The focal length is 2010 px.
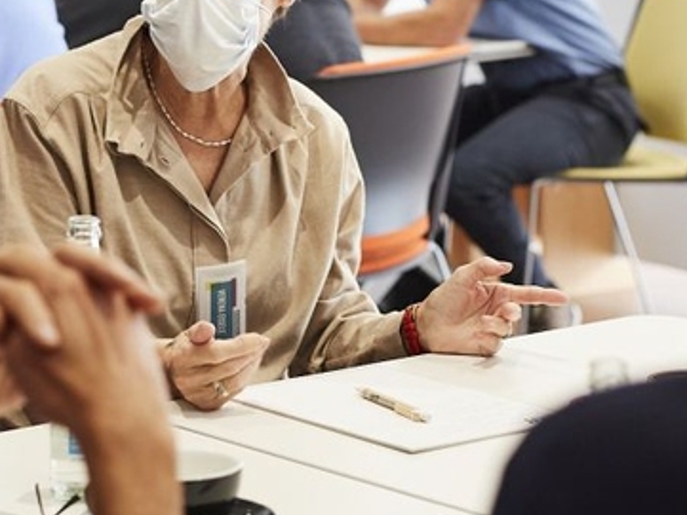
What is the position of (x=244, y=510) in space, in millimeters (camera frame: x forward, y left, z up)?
(1820, 89, -228)

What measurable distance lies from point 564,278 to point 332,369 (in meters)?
3.68

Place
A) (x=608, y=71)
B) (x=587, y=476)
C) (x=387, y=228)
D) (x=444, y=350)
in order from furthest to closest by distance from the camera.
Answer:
(x=608, y=71) → (x=387, y=228) → (x=444, y=350) → (x=587, y=476)

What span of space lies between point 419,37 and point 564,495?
4.77 metres

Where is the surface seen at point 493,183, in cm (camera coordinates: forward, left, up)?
(538, -40, 20)

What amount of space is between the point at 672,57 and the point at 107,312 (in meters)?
4.57

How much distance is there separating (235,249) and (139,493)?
4.38 feet

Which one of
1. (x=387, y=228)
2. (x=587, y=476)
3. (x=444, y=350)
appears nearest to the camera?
(x=587, y=476)

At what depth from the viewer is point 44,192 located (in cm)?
250

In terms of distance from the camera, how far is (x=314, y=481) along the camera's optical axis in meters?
2.04

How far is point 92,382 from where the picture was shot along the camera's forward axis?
50.5 inches

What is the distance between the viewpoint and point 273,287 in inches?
103

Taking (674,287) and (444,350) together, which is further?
(674,287)

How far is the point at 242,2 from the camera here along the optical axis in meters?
2.63

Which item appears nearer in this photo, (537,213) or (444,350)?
(444,350)

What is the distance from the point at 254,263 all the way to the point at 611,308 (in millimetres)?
3601

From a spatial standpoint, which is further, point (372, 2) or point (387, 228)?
point (372, 2)

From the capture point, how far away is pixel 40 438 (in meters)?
2.17

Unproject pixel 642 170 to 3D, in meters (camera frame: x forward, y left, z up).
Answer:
(5.55, -0.83, 0.24)

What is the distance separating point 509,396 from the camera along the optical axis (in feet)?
7.81

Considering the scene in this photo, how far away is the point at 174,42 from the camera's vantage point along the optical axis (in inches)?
102

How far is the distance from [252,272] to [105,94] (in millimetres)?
299

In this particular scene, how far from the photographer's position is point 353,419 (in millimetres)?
2256
